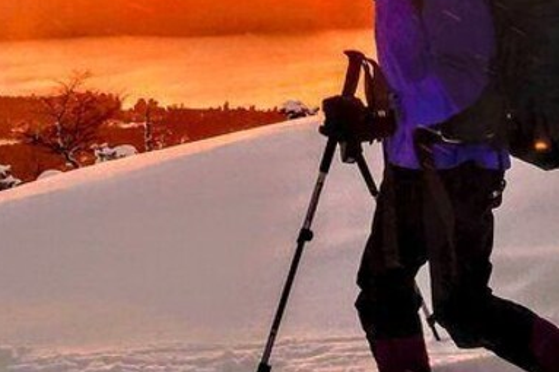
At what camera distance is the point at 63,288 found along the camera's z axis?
5.49 meters

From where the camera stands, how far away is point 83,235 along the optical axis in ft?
20.9

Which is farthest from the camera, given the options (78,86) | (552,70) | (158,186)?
(78,86)

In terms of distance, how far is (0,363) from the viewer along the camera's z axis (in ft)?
13.9

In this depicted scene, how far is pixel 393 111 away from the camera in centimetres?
304

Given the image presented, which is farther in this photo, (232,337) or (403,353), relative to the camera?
(232,337)

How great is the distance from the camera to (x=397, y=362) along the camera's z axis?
128 inches

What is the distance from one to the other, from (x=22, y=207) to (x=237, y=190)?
161 centimetres

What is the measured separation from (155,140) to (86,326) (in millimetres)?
54471

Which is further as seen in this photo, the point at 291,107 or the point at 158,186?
the point at 291,107

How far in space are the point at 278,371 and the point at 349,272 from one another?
1448 mm

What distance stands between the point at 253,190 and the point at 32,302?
223 cm

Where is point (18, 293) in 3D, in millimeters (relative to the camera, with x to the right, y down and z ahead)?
(-1510, 629, 5467)

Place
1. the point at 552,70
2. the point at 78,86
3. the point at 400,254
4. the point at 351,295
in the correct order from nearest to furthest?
1. the point at 552,70
2. the point at 400,254
3. the point at 351,295
4. the point at 78,86

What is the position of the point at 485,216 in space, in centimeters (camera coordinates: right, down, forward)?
(68, 10, 296)

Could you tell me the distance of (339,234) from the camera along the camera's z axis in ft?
19.6

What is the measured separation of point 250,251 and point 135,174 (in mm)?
2233

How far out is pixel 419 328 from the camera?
3340 millimetres

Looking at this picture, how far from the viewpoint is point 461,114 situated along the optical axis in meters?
2.73

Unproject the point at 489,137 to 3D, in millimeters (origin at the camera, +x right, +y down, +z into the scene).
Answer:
(650, -149, 2749)

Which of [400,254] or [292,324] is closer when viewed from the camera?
[400,254]

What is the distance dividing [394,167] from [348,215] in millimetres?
3322

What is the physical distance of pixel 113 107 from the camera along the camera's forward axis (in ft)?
171
